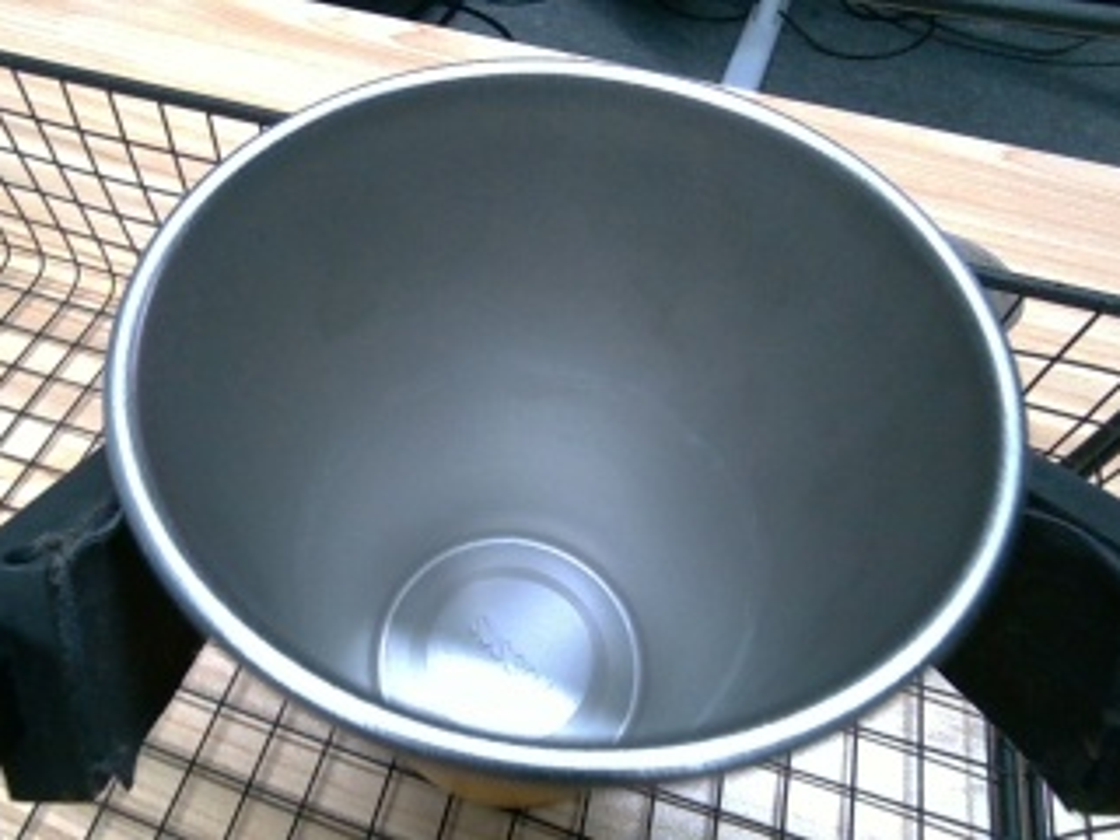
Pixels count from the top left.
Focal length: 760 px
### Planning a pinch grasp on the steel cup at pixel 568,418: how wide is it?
0.073 m wide.

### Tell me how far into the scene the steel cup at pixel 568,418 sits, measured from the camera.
Looks like 0.136 m.

